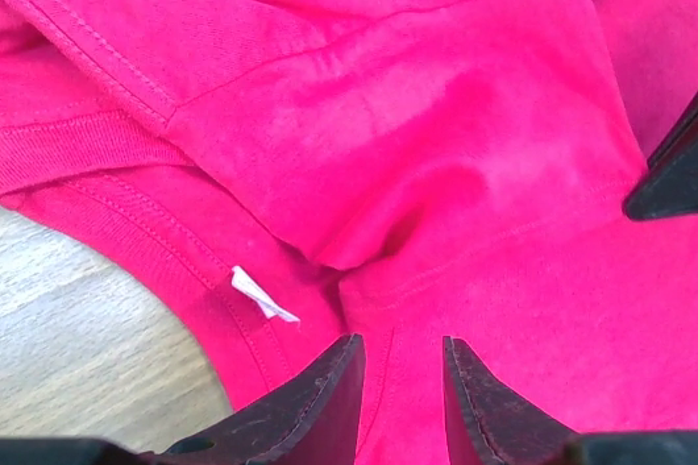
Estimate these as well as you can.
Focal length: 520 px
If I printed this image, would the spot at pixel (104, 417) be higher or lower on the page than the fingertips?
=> The spot at pixel (104, 417) is lower in the image.
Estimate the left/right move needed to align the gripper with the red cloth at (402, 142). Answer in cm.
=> Around 0.3 cm to the left.
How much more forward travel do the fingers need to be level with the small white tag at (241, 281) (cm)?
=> 4.7 cm.
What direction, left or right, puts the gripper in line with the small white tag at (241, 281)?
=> My answer: left.
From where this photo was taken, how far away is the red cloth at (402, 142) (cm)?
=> Estimated at 23.0 cm.
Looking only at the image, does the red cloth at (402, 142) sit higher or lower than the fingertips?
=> In the image, the red cloth at (402, 142) appears higher than the fingertips.
